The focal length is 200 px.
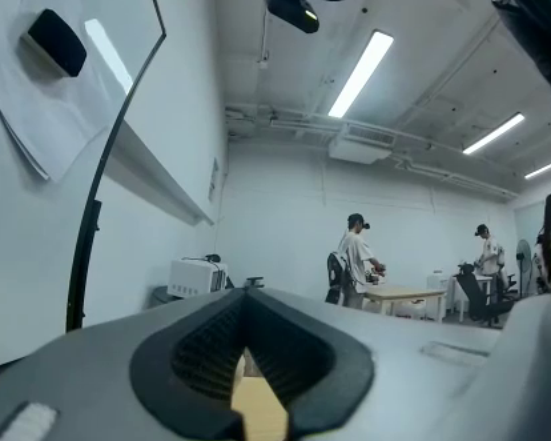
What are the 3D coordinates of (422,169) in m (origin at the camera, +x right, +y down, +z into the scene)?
(3.194, -1.000, 3.801)

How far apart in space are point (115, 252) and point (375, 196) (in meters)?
4.187

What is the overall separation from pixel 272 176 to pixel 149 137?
2.859 meters

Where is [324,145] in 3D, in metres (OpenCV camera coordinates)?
(0.995, -1.471, 3.818)

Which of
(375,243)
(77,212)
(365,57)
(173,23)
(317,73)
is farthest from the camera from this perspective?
(375,243)

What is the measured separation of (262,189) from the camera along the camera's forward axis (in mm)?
3470

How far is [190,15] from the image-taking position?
0.845 metres

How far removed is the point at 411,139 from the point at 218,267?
406.7 cm

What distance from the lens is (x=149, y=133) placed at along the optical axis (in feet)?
2.478

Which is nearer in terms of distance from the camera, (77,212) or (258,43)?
(77,212)

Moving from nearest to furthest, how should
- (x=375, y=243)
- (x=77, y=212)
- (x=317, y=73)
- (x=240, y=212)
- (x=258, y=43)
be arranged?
(x=77, y=212) → (x=258, y=43) → (x=317, y=73) → (x=240, y=212) → (x=375, y=243)

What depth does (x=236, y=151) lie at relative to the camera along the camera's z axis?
11.489ft

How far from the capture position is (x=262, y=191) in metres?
3.464

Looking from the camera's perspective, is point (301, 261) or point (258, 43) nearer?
point (258, 43)

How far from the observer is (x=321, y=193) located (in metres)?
3.650

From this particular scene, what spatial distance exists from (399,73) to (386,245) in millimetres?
2980

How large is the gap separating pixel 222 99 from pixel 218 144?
2.137 feet

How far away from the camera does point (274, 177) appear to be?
139.47 inches

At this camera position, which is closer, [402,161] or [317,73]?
[317,73]

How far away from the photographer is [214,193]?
2756 millimetres

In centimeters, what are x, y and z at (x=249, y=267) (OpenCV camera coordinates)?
(-41.0, 76.0, 321.9)

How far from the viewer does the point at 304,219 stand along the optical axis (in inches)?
138.51

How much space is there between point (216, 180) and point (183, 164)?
4.837 ft
